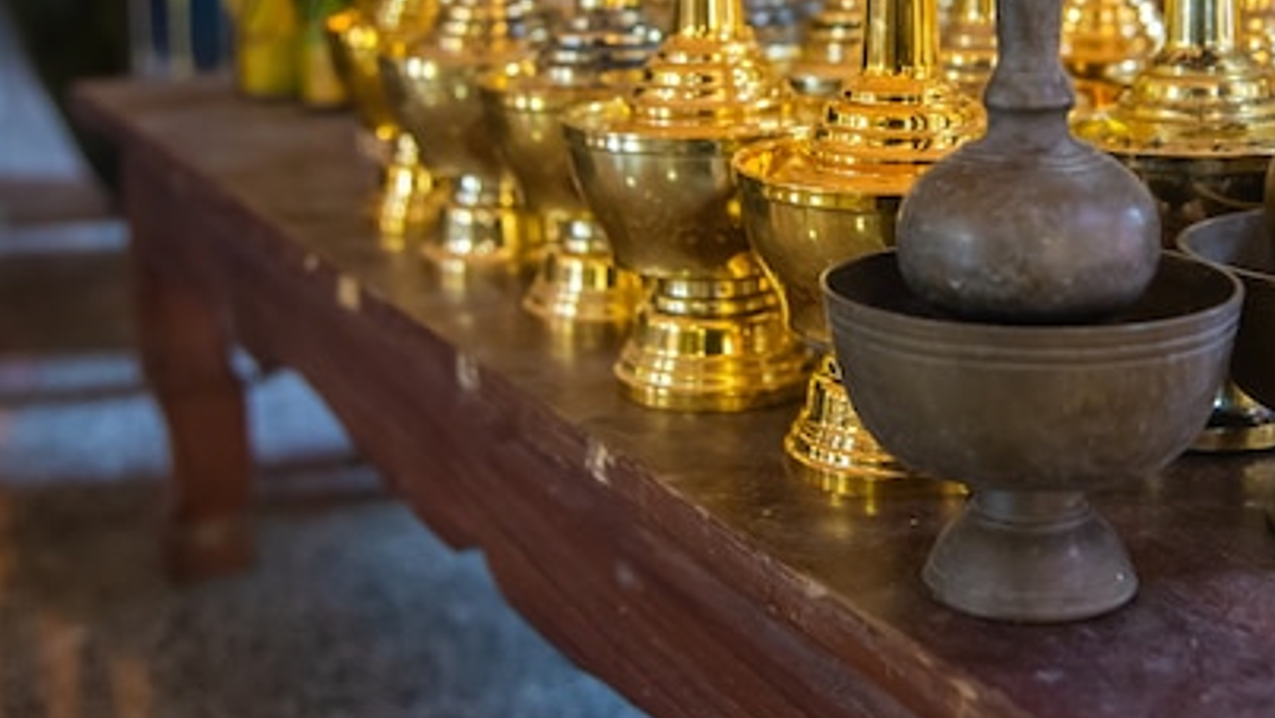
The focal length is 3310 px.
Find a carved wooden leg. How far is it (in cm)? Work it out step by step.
Position in the image: (191, 403)
Endpoints: (131, 169), (223, 570)
Apparent size = √((223 - 131)² + (570 - 169)²) = 411 px
True size ≈ 19.2 cm
Distance from the camera = focal length · true size / apparent size = 3310 · 19.2 / 411 = 154.6 cm
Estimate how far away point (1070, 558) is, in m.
0.766
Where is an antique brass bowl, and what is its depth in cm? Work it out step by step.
Position in the image: (1032, 425)
Endpoints: (865, 422), (1203, 422)
Apparent size = 1203 - 865 = 338 px
True size ≈ 7.6 cm
Distance from the camera = focal length · true size / apparent size = 3310 · 7.6 / 338 = 74.4 cm
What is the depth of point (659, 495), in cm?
85.5
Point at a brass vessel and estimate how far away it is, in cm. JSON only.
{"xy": [862, 143], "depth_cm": 85.0}
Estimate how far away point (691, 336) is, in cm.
92.3
